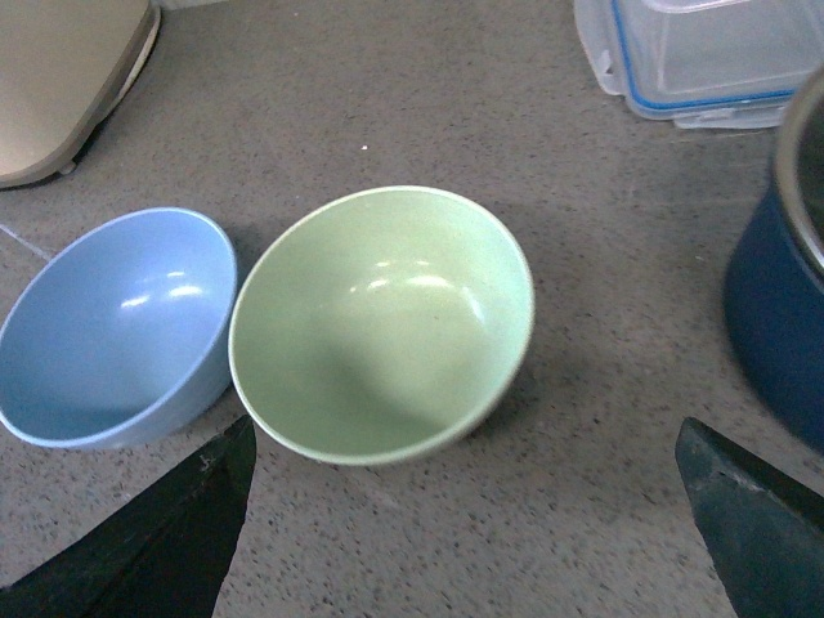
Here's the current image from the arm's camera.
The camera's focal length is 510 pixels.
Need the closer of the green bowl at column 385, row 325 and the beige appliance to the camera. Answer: the green bowl
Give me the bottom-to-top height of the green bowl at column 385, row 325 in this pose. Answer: 56 mm
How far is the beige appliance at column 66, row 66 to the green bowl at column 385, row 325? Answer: 356 mm
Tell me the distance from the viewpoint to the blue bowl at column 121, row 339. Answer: 301 mm
